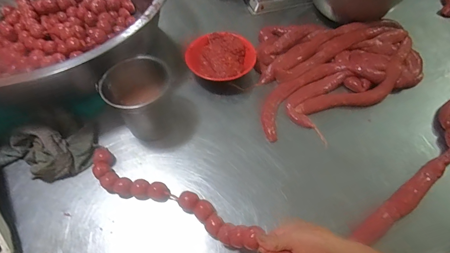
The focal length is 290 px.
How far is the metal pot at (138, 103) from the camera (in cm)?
61.1
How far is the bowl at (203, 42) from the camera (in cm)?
74.1
